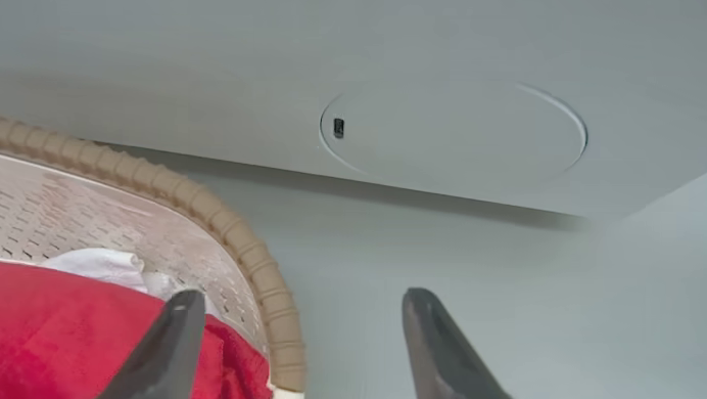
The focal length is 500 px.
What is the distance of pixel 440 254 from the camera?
296mm

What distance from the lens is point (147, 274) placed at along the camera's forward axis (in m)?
0.214

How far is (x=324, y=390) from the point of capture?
0.878 feet

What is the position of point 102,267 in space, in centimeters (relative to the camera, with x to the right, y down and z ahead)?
(-11.3, 3.0, 21.6)

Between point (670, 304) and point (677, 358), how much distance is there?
0.102ft

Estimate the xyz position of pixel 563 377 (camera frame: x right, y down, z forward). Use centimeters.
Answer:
(11.7, 10.0, 28.1)

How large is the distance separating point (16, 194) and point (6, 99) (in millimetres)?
43

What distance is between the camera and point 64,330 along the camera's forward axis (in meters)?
0.197

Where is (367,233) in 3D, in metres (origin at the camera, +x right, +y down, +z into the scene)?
(0.008, 0.020, 0.296)

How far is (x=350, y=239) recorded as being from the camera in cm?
29.4

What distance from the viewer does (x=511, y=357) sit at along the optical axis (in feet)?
0.925

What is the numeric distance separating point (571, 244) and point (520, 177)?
137mm

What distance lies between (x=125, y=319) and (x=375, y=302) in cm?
13.8

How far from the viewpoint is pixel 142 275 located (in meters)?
0.215

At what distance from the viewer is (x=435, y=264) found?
295mm

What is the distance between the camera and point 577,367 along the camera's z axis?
283 millimetres

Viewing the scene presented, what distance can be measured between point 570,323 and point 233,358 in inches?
7.69
